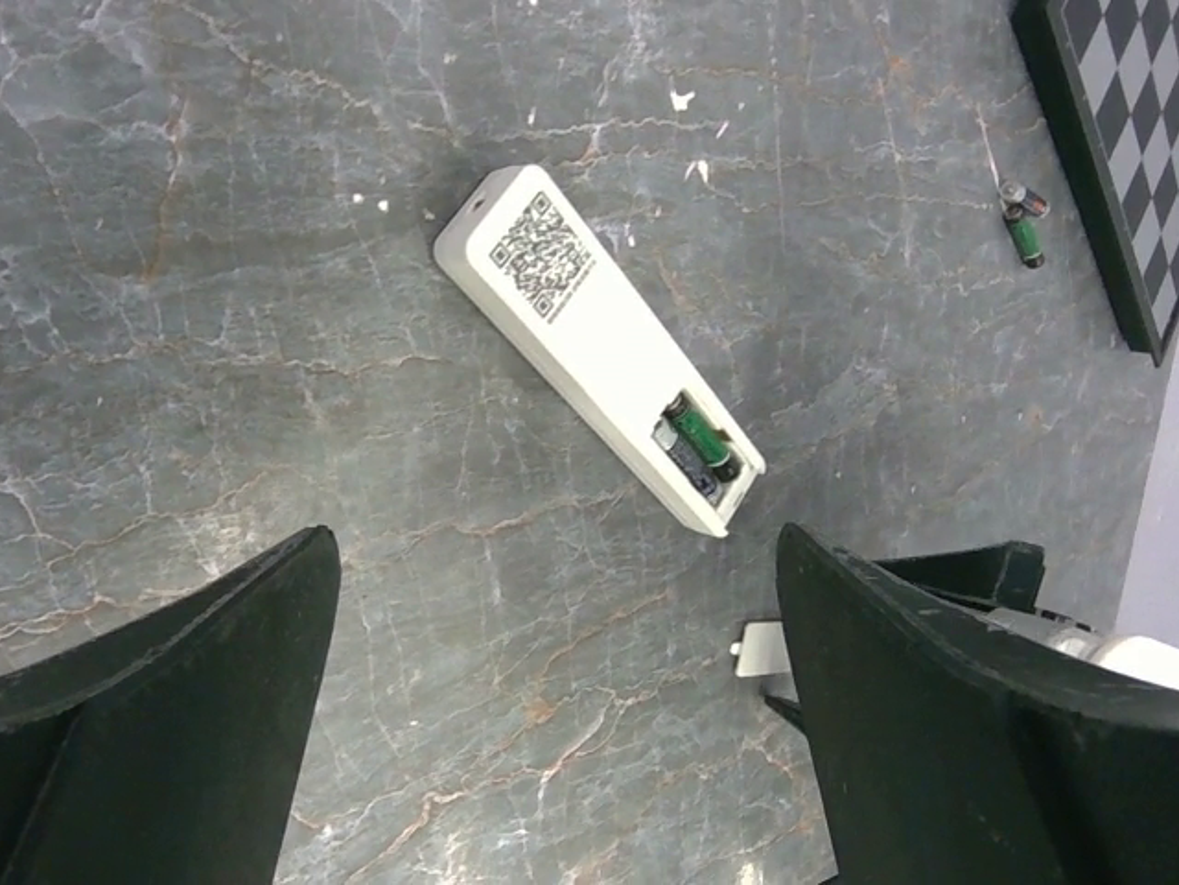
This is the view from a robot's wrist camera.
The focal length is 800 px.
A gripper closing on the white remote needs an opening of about 39 mm.
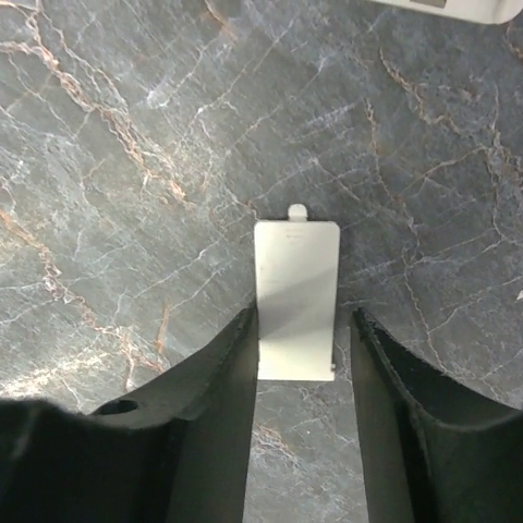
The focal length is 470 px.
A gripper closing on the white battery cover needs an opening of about 24 mm.
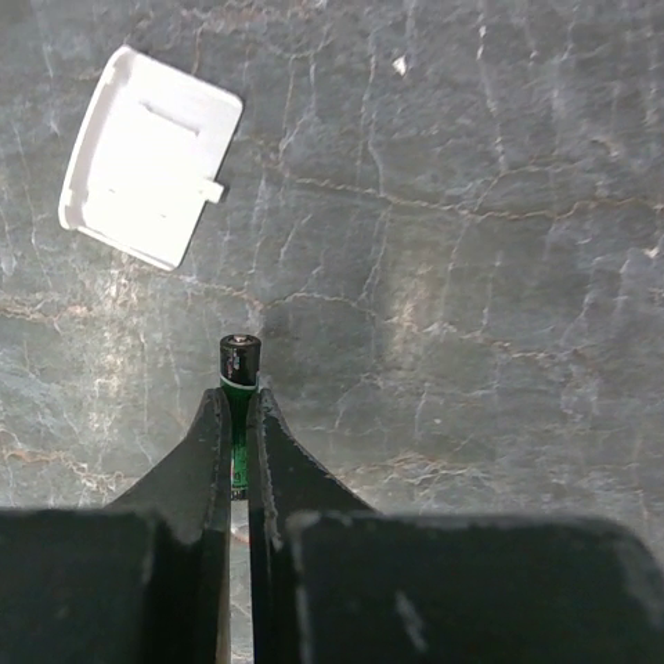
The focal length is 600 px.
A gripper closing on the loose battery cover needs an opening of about 41 mm.
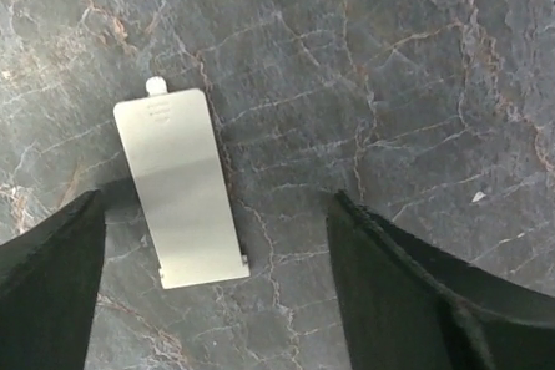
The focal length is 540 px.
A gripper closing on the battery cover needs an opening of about 24 mm.
